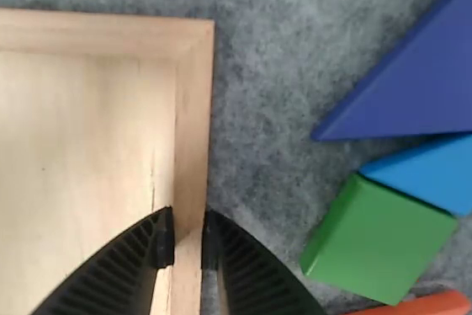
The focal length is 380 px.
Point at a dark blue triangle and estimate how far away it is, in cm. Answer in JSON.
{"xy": [417, 93], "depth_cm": 10.4}
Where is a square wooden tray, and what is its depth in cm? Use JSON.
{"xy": [71, 116], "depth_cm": 11.3}
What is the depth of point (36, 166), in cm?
11.7
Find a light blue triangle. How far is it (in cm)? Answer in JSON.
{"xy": [432, 173], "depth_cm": 11.1}
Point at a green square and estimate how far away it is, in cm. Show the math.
Location: (378, 238)
Endpoints: (323, 221), (427, 266)
Size in the image = sqrt((427 - 323)^2 + (266 - 221)^2) = 113 px
Real size ≈ 3.6 cm
Depth = focal length * real size / size in the image = 380 * 3.6 / 113 = 12.1 cm
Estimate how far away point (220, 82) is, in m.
0.111
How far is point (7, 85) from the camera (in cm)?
11.0
